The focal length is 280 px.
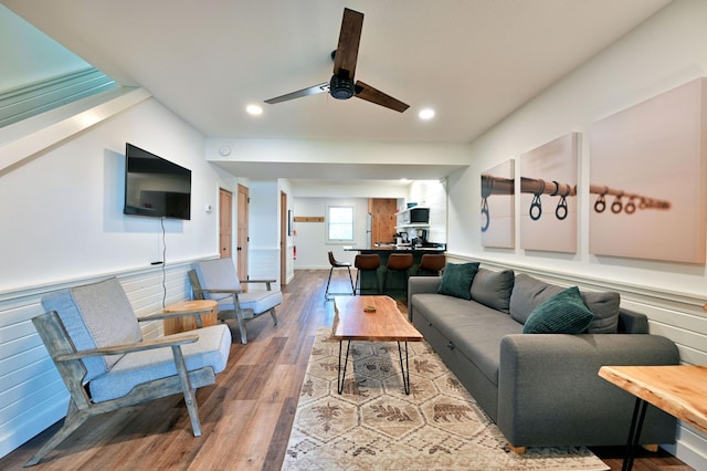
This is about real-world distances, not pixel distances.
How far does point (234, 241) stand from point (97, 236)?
9.53 feet

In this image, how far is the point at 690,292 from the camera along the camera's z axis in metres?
1.56

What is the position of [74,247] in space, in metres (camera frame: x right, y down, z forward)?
(-2.04, 0.08, 2.07)

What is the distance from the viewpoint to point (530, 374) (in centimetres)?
152

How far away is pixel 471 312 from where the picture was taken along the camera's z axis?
273cm

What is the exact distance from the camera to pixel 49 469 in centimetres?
149

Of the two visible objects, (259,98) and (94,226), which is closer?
(94,226)

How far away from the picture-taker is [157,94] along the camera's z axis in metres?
2.79

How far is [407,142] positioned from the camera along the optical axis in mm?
4172

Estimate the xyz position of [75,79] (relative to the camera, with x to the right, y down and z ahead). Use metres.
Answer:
(-2.46, -1.38, 2.50)

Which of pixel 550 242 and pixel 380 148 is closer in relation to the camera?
pixel 550 242

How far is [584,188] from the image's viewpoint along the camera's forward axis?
2.24 m

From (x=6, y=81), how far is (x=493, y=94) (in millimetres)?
3976

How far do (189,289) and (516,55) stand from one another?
408cm

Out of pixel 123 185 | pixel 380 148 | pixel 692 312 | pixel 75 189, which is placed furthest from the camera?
pixel 380 148

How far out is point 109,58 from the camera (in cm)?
220

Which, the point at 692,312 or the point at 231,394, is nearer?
the point at 692,312

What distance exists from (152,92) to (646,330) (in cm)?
436

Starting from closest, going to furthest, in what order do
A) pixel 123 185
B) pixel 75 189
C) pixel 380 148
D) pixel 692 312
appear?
1. pixel 692 312
2. pixel 75 189
3. pixel 123 185
4. pixel 380 148

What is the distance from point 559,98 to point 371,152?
89.2 inches

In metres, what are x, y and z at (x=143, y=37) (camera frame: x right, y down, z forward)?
(-1.46, -1.38, 1.96)

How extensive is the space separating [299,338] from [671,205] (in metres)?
3.29

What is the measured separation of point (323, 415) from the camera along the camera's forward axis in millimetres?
1908
